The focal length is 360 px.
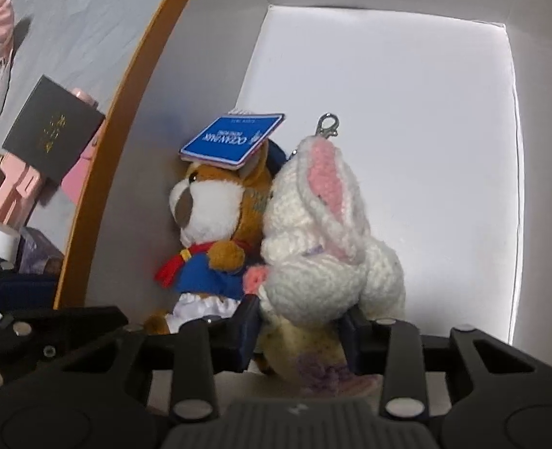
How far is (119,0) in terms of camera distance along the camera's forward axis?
0.371m

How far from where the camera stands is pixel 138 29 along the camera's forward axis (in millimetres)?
336

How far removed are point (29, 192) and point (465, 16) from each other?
40.7 cm

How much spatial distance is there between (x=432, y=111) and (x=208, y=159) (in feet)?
0.507

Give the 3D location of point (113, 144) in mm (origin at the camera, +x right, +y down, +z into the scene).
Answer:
(-71, -34, 142)

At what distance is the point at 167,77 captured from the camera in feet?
0.557

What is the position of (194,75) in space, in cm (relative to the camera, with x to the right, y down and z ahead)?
(-4.9, -8.7, 19.4)

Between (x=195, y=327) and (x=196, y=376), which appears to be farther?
(x=195, y=327)

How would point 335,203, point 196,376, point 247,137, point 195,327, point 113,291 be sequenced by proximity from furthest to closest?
point 247,137 → point 113,291 → point 335,203 → point 195,327 → point 196,376

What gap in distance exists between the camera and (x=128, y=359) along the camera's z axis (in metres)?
0.073

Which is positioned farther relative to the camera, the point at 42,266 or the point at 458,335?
the point at 42,266

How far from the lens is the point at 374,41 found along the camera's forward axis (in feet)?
0.809

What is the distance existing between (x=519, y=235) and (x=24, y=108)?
15.19 inches

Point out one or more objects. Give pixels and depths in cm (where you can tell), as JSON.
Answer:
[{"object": "blue tag", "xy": [234, 140], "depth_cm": 17.3}, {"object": "brown plush dog", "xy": [214, 203], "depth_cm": 16.8}, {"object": "white crochet bunny", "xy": [321, 242]}]

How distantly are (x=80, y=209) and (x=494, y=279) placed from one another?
218 millimetres

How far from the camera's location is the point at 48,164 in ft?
0.861

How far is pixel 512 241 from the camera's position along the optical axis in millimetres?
185

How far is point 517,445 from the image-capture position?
39mm
